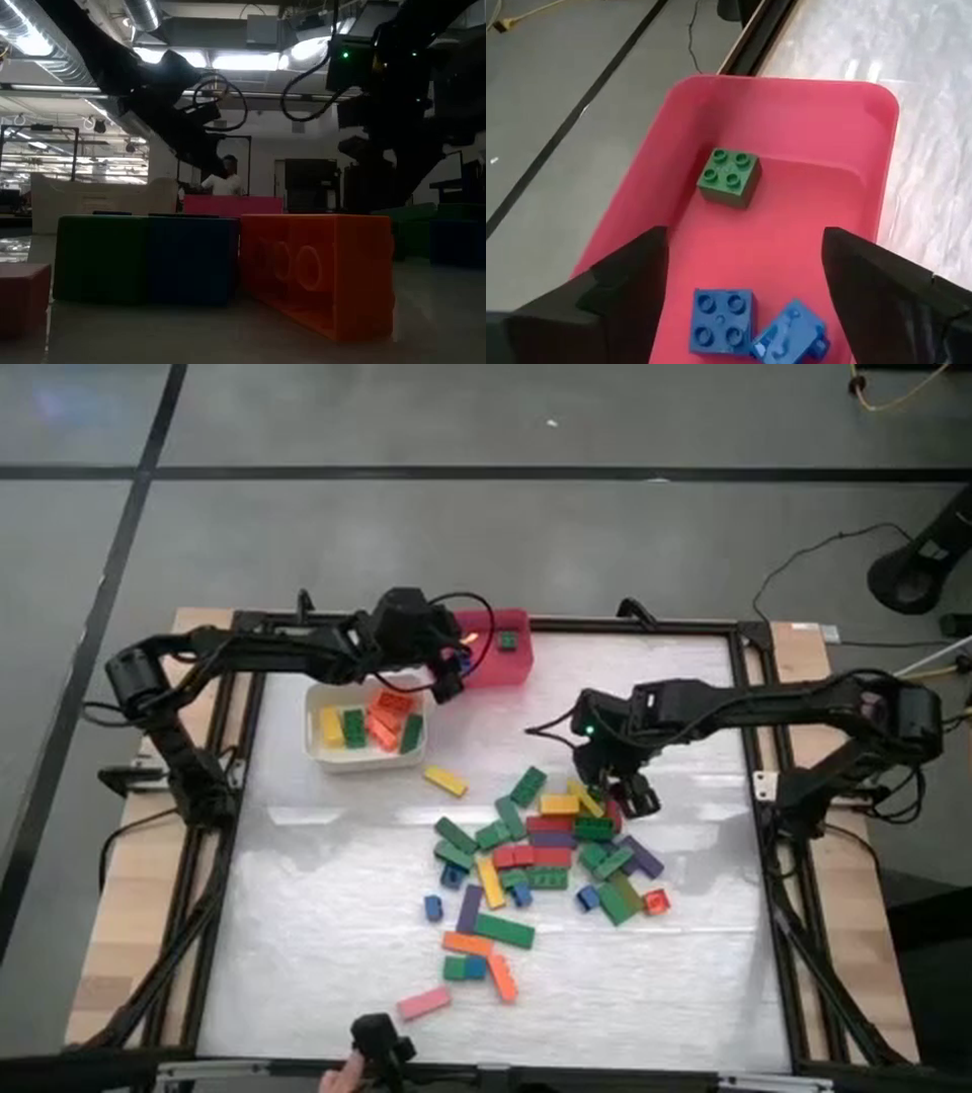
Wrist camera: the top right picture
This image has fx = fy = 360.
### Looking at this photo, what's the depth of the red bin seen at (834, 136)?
8.9 in

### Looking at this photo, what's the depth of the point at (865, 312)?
3.2 in

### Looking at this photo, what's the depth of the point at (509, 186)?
59.1 in

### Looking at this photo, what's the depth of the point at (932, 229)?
8.3 in

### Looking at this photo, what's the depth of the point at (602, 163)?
57.3 in

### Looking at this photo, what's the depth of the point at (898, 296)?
2.8 in

